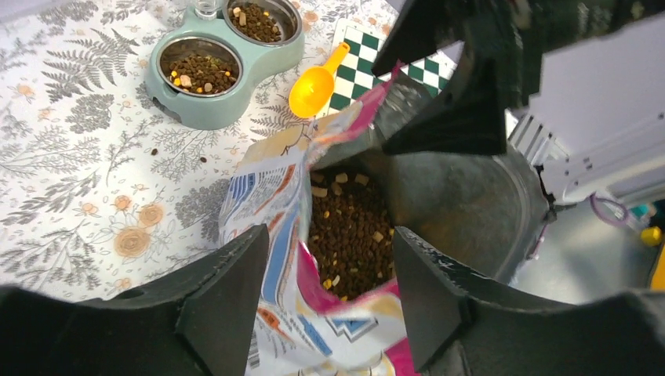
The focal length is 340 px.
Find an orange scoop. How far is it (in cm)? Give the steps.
Location: (312, 90)
Edges: (308, 69), (333, 88)
Span in the image = √((333 − 308)² + (88 − 69)²) = 31 px
Real span ≈ 5.3 cm
Depth = focal length × real span / span in the image = 340 × 5.3 / 31 = 58.1 cm
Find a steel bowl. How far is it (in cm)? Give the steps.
Location: (186, 46)
Edges: (158, 67), (242, 67)
Span in the image = 242 − 158 = 84 px
Real span ≈ 12.0 cm
Depth = focal length × real span / span in the image = 340 × 12.0 / 84 = 48.6 cm
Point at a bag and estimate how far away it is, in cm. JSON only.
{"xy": [321, 336], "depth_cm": 23.2}
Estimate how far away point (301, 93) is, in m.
0.558
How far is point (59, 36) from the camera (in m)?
0.499
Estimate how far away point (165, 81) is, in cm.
47.2
